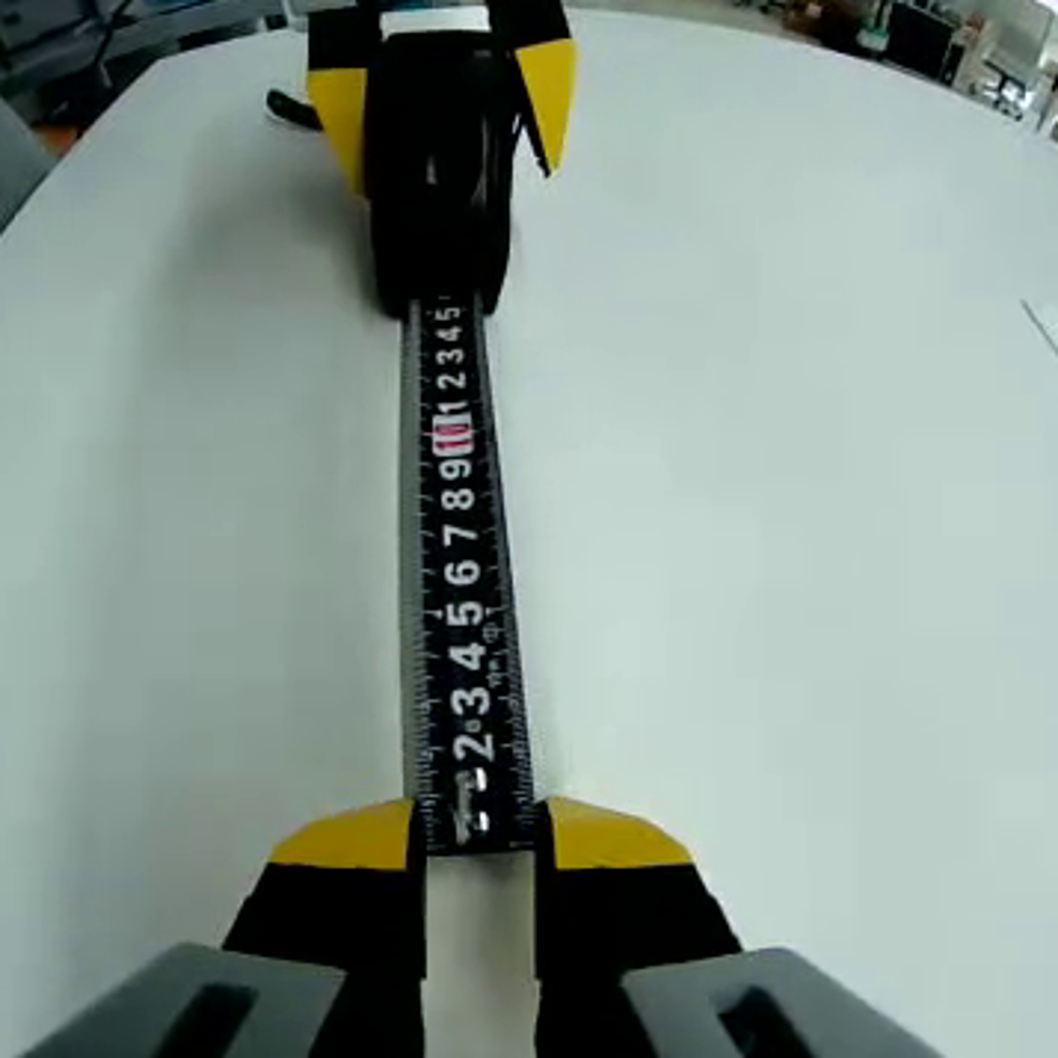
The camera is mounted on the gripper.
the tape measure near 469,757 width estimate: 22 mm
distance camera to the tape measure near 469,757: 121 mm
